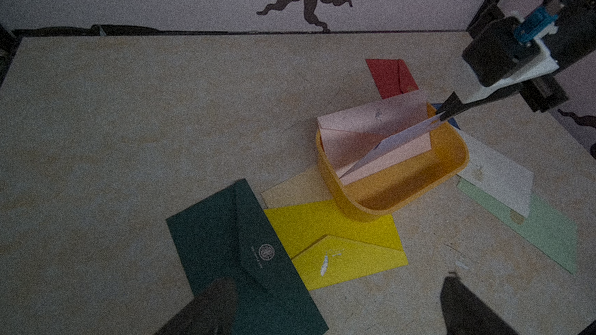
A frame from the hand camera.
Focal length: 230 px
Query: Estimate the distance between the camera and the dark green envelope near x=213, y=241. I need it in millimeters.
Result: 303
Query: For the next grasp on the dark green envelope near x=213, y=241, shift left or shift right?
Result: left
